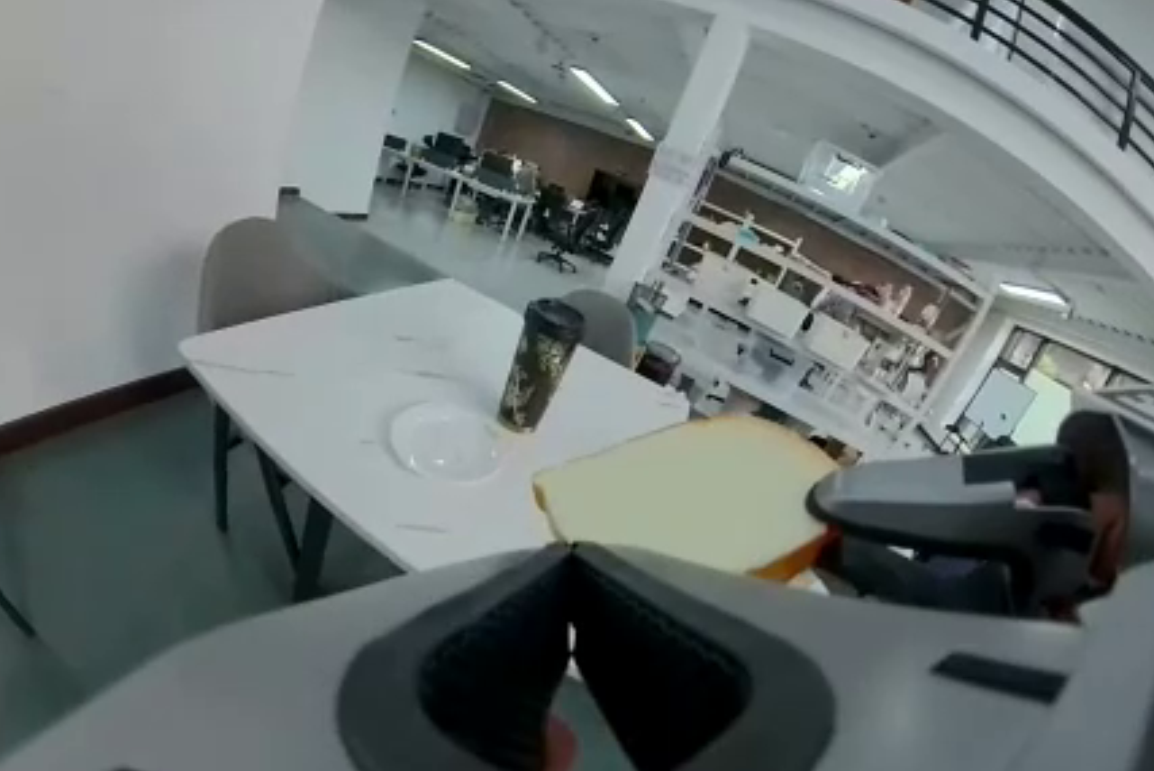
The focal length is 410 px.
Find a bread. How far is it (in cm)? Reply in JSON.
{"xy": [714, 493], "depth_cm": 16.2}
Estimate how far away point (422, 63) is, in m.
4.48
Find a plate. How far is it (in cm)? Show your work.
Location: (449, 445)
Edge pixels: (393, 429), (501, 453)
Span in pixels = √((501 - 393)² + (453 - 429)²) = 111 px
Real span ≈ 14.3 cm
Depth = focal length · real span / span in pixels = 410 · 14.3 / 111 = 52.8 cm
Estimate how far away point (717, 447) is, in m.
0.19
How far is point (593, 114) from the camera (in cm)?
491.1
